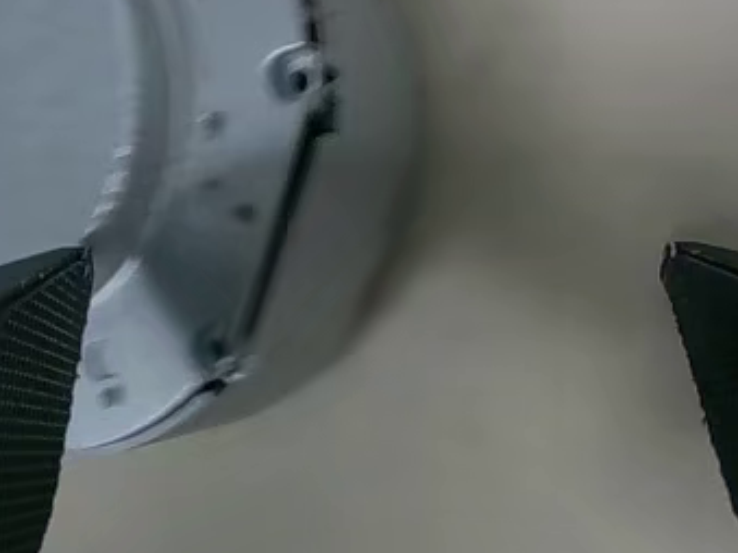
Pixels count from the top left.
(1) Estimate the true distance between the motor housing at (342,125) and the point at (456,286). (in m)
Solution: 0.032 m.
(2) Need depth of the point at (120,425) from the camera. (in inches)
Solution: 4.3 in.
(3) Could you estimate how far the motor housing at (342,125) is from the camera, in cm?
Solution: 10.4 cm.
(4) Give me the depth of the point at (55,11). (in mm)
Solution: 105 mm.
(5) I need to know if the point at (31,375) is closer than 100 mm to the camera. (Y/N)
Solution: Y.
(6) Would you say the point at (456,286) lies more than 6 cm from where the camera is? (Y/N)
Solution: Y.
